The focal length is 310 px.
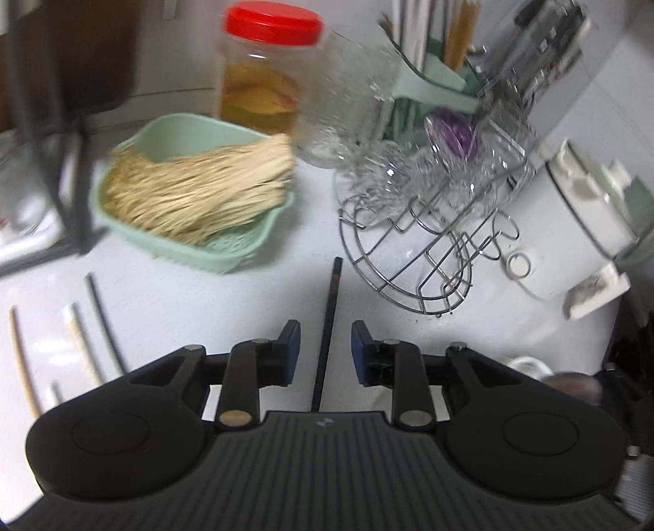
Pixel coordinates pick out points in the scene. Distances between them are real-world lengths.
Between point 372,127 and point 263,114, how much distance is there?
0.116 meters

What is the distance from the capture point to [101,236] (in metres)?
0.228

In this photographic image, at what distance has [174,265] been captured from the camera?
240mm

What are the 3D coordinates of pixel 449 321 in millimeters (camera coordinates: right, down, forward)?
(134, 68, 309)

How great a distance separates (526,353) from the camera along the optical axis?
32.4cm

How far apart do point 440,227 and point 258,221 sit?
246 mm

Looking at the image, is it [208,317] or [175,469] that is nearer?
[175,469]

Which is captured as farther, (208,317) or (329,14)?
(329,14)

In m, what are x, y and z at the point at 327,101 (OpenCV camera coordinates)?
(0.002, -0.172, 0.305)

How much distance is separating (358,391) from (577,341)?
1.420 ft

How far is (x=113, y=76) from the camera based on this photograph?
0.172m

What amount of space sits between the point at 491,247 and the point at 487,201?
0.118 metres

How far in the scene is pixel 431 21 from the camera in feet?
0.767

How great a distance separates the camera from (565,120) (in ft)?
2.350

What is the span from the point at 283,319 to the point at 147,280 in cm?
12.1

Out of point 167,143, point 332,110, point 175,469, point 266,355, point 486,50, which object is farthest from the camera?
point 486,50

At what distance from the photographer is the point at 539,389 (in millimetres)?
62

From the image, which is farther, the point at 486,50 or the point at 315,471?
the point at 486,50

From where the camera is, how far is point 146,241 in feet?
0.585

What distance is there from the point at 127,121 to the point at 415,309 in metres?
0.409

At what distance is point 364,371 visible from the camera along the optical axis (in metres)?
0.100

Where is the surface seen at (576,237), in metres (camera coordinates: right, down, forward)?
(0.317, -0.026, 0.292)

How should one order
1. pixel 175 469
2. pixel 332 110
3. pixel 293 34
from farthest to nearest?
pixel 332 110
pixel 293 34
pixel 175 469
